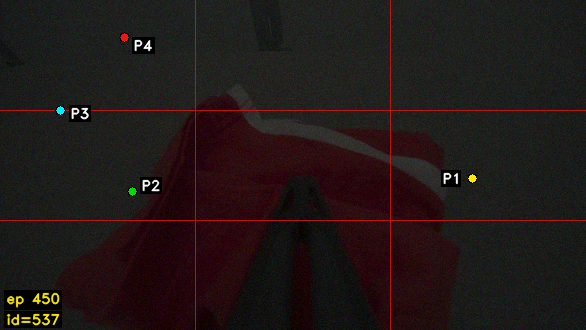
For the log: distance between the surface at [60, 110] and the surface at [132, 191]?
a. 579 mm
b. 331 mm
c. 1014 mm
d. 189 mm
d. 189 mm

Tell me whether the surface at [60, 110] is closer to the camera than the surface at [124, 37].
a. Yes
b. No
a. Yes

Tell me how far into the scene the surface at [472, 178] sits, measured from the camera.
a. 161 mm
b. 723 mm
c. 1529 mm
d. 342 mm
a. 161 mm

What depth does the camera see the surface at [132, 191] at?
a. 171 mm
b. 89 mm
a. 171 mm

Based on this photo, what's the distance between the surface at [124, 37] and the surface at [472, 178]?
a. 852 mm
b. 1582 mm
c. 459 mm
a. 852 mm

